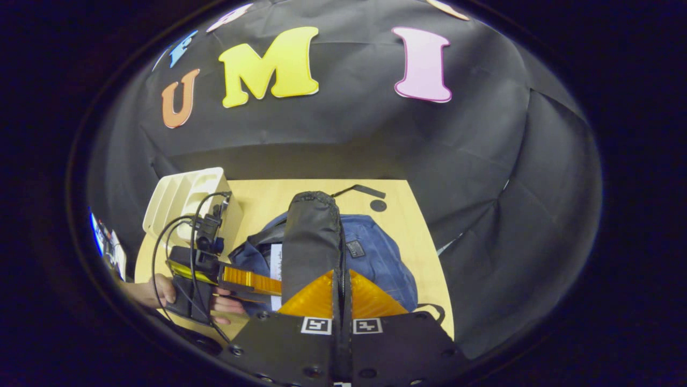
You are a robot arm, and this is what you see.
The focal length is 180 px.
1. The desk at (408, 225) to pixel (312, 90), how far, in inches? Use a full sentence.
Taking depth into account, the desk at (408, 225) and pixel (312, 90) are 21.4 in apart.
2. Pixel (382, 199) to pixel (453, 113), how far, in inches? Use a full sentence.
Taking depth into account, pixel (382, 199) and pixel (453, 113) are 16.3 in apart.
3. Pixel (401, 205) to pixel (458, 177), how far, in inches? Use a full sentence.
Taking depth into account, pixel (401, 205) and pixel (458, 177) are 10.3 in apart.
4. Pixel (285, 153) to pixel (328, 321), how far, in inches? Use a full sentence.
Taking depth into account, pixel (285, 153) and pixel (328, 321) are 24.0 in apart.
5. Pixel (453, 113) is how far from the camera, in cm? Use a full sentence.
From the viewpoint of this photo, pixel (453, 113) is 37.7 cm away.
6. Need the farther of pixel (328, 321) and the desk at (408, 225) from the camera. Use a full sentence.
In terms of distance to the camera, between pixel (328, 321) and the desk at (408, 225) the larger belongs to the desk at (408, 225).
